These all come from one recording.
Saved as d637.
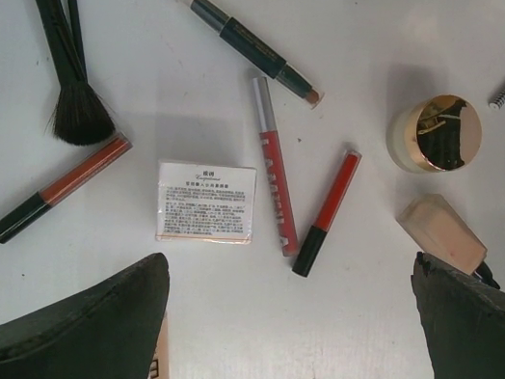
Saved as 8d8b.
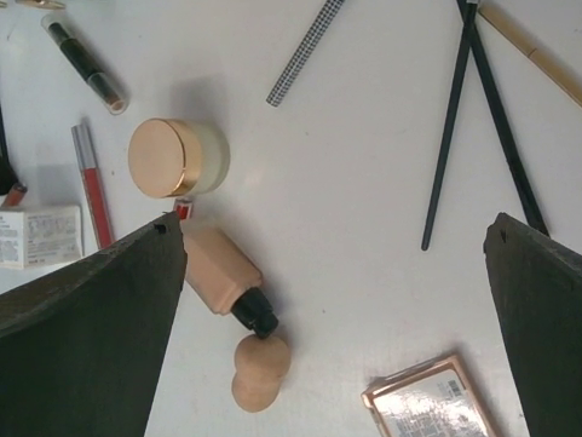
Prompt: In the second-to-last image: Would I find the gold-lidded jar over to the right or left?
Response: right

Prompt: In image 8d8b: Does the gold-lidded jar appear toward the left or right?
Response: left

